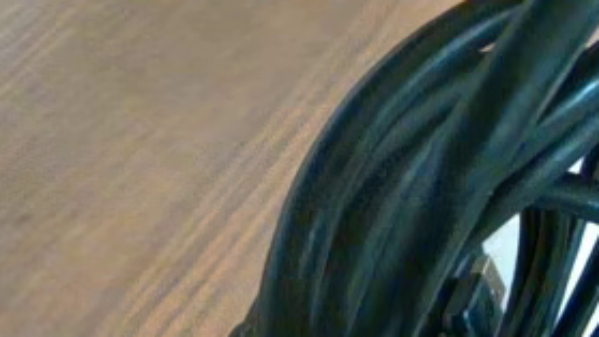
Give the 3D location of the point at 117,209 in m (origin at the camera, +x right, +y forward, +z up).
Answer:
(-0.097, 0.379, -0.021)

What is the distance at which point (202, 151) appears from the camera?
40.2cm

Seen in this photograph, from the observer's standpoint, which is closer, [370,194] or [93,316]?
[370,194]

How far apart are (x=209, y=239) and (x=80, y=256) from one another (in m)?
0.07

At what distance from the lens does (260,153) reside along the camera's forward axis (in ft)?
1.33

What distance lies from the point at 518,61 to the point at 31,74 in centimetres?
38.9

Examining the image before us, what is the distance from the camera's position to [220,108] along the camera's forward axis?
16.44 inches

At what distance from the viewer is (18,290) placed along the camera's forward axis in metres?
0.35

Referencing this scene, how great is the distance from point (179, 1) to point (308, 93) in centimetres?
10.9

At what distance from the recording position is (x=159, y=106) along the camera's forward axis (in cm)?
41.4

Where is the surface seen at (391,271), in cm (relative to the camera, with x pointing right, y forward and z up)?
(1.1, 8.2, -1.2)

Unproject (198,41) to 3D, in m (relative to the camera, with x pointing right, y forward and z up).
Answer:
(-0.063, 0.441, 0.081)

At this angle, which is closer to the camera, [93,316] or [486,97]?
[486,97]

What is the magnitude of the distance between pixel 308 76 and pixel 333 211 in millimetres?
354

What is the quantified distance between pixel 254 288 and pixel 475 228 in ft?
0.94

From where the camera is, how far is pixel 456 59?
0.09 metres

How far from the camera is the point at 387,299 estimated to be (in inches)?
3.24

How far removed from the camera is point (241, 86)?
0.43 m

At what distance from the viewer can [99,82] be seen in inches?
16.44

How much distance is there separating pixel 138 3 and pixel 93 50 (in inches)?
1.84
